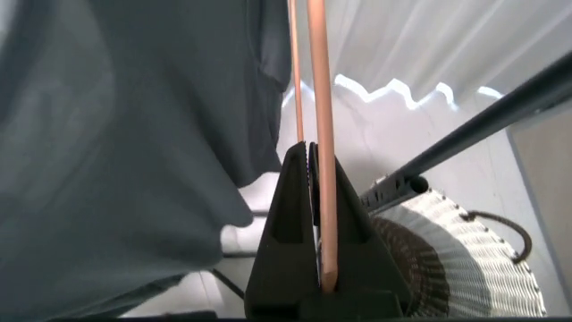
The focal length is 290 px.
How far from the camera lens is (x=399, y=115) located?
126.3 centimetres

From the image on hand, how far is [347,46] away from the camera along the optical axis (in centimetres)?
102.1

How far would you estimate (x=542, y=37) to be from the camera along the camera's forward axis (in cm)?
96.8

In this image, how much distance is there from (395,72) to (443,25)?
271 mm

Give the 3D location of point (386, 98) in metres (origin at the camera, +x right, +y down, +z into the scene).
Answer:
(0.452, -0.278, 1.281)

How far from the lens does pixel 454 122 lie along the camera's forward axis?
127.6 cm

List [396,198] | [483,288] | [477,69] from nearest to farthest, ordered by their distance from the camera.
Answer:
[396,198], [483,288], [477,69]

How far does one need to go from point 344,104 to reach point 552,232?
0.943 meters

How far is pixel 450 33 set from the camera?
94.2cm

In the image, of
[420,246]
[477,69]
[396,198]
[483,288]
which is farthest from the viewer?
[477,69]

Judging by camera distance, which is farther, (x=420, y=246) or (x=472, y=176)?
(x=472, y=176)

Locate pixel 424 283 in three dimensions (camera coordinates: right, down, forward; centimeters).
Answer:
(46.5, 40.9, 95.3)

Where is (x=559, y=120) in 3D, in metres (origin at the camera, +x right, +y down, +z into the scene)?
(1.039, -0.155, 1.073)

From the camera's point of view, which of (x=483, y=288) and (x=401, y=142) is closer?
(x=483, y=288)

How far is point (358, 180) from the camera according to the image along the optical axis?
116.3 cm

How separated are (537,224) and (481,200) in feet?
0.762

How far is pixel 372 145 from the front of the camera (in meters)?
1.209

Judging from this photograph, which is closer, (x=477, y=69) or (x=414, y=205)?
(x=414, y=205)

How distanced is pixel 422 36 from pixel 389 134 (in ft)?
1.352

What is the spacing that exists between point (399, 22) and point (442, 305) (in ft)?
2.941

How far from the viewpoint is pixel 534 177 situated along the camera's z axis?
115.3 centimetres

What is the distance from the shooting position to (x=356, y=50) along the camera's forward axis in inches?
40.93

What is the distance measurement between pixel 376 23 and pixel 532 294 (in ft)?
2.709
